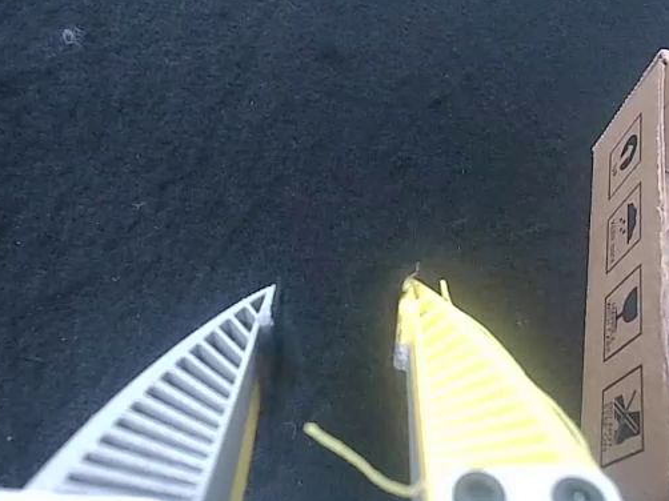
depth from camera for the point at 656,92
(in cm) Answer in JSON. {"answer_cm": 17.1}
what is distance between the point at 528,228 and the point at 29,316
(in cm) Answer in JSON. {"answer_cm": 15.3}
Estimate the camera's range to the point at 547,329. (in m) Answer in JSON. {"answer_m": 0.178}
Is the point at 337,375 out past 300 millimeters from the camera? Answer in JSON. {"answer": false}
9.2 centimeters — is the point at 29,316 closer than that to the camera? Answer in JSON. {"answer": false}
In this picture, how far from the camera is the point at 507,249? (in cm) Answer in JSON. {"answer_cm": 19.2}
